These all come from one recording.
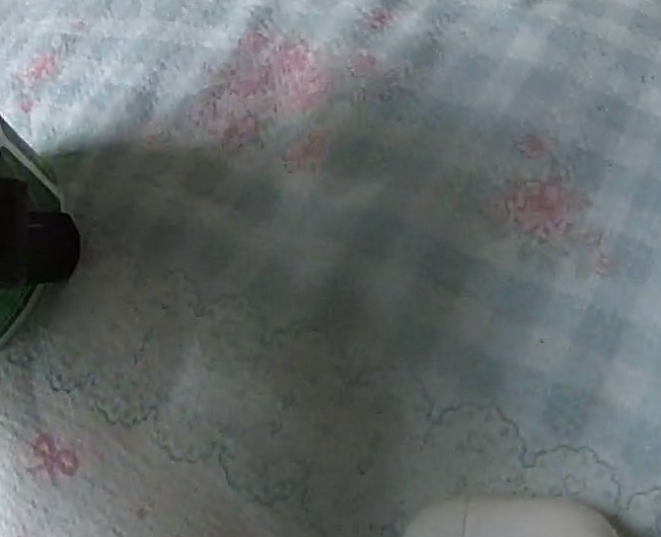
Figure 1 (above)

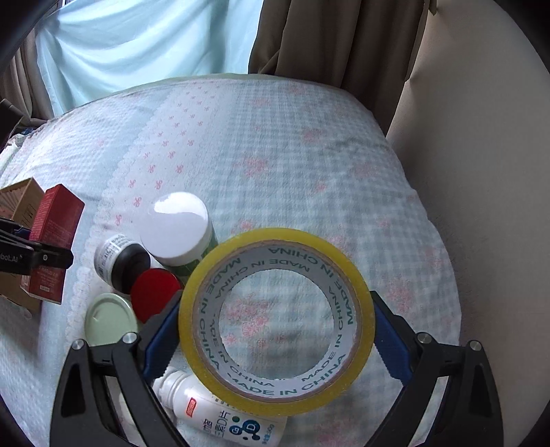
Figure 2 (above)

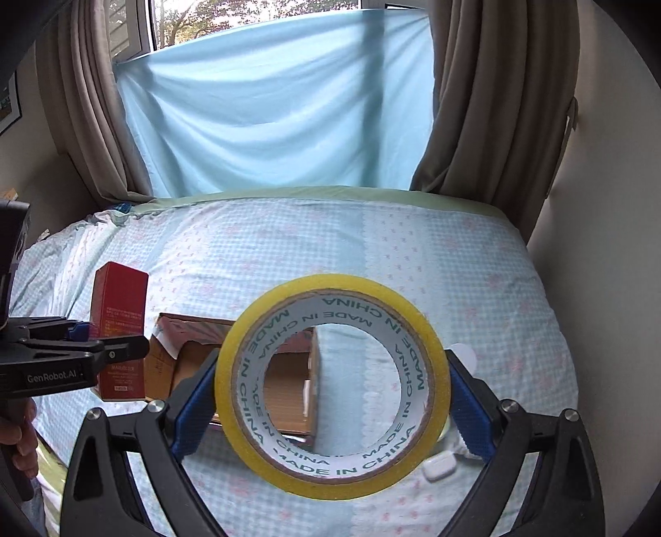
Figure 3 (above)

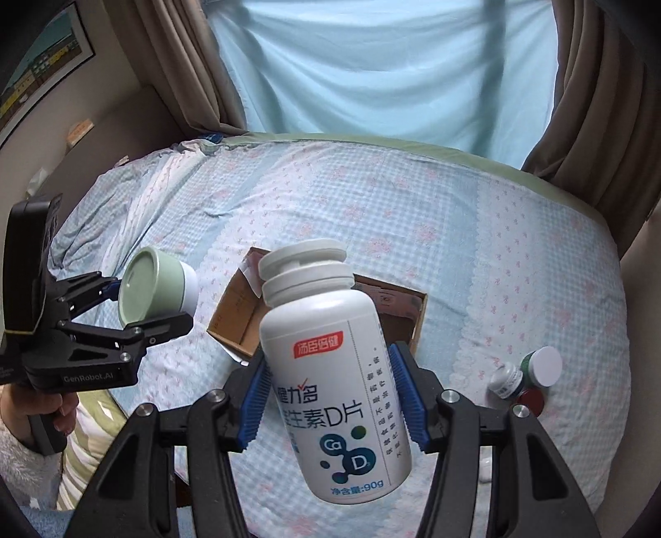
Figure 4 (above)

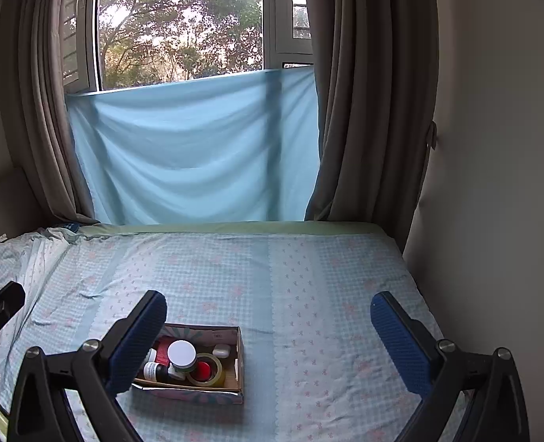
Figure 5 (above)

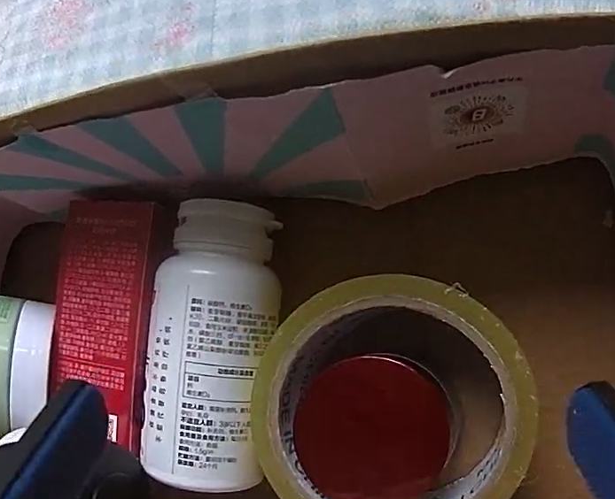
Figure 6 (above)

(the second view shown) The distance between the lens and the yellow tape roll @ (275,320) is 0.188 m.
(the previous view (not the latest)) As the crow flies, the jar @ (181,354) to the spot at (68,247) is 0.890 m.
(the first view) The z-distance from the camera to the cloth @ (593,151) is 0.132 m.
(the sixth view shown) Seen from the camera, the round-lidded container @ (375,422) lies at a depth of 0.168 m.
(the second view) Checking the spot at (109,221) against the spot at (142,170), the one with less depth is the spot at (109,221).
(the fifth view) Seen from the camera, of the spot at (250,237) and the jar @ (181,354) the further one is the spot at (250,237).
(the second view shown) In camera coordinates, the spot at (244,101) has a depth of 0.388 m.
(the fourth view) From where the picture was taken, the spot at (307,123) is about 0.989 m away.
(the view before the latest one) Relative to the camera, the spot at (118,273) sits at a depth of 0.782 m.
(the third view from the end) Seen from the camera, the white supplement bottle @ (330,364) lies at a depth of 0.078 m.
